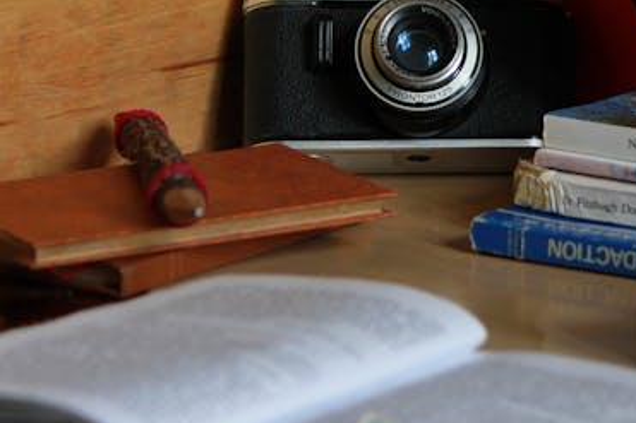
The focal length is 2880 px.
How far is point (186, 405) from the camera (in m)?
0.806
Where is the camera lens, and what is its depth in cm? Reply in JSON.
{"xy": [420, 60], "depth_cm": 111.3}
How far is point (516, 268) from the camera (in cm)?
99.5
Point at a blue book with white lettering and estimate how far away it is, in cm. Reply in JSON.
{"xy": [564, 240], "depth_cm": 99.4}
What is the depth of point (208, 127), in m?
1.177
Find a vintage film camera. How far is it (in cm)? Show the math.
Pixel: (405, 55)
Edges: (247, 59), (570, 52)
Apparent size = sqrt((570 - 247)^2 + (59 - 52)^2) = 323 px
Actual size ≈ 12.6 cm
Depth = focal length * actual size / apparent size = 2880 * 12.6 / 323 = 112.3 cm
